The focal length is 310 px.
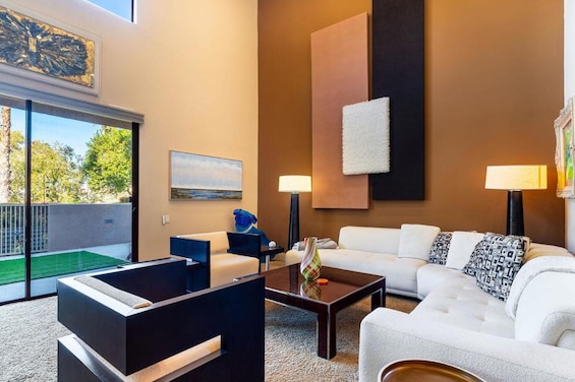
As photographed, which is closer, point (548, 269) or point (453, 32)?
point (548, 269)

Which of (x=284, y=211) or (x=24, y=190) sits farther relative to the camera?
(x=284, y=211)

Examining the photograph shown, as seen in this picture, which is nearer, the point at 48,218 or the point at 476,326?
the point at 476,326

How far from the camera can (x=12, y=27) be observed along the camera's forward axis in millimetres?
3216

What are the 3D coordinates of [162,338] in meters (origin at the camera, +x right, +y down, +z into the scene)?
(-0.49, 0.58, 1.20)

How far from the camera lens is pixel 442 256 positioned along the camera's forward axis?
341 cm

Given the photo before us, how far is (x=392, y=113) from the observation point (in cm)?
437

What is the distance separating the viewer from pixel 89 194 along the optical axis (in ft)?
12.6

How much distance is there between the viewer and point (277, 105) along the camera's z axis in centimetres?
579

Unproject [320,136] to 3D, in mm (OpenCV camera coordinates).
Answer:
(542, -892, 5092)

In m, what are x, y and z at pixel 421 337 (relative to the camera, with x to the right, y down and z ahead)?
(0.49, 0.54, 1.11)

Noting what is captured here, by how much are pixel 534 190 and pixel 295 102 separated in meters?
3.72

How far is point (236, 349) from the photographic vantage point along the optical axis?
1506 millimetres

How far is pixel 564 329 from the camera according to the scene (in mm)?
988

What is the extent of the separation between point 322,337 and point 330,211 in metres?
3.06

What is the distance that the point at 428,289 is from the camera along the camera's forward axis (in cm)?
299

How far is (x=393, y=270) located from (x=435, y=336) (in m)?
2.37

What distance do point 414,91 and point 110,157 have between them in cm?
414

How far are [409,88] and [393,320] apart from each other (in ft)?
12.4

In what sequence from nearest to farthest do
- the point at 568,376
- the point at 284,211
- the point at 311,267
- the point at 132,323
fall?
the point at 568,376, the point at 132,323, the point at 311,267, the point at 284,211

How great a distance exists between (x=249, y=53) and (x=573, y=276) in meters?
5.88

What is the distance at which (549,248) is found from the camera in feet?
8.55

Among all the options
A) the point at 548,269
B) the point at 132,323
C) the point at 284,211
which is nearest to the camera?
the point at 132,323
